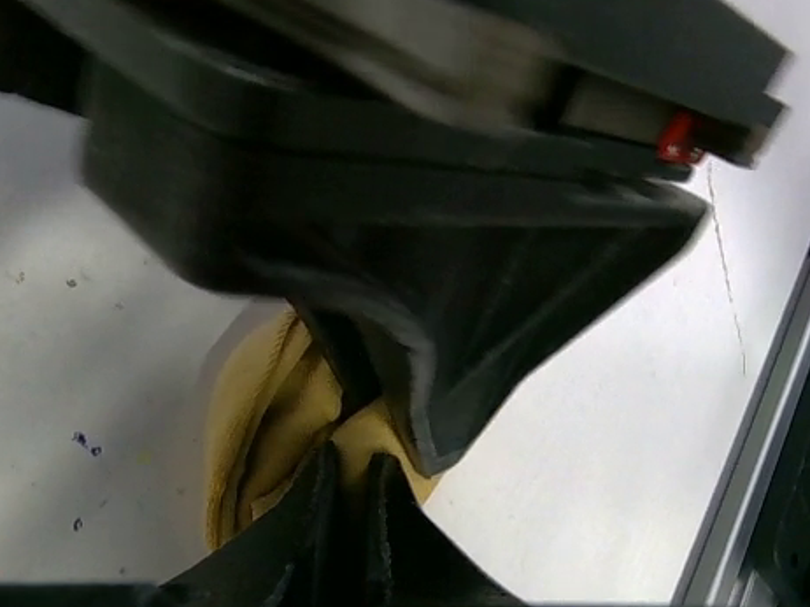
The straight-line distance between the gripper tips and the yellow fabric at (277,393) is 2.4 centimetres.
